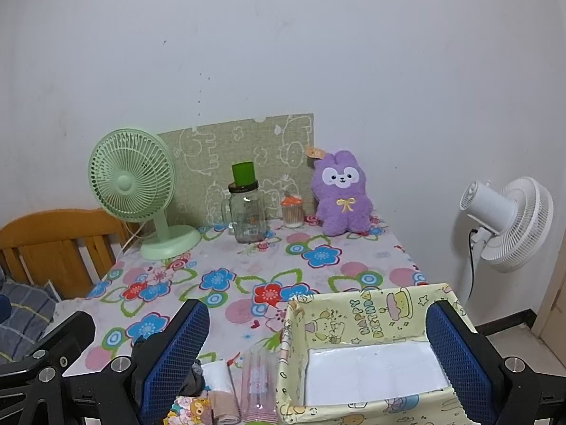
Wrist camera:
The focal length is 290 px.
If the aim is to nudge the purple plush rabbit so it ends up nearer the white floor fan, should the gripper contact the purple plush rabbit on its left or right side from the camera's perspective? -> left
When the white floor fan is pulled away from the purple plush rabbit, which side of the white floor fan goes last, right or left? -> left
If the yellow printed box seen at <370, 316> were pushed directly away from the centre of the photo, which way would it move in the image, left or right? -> right
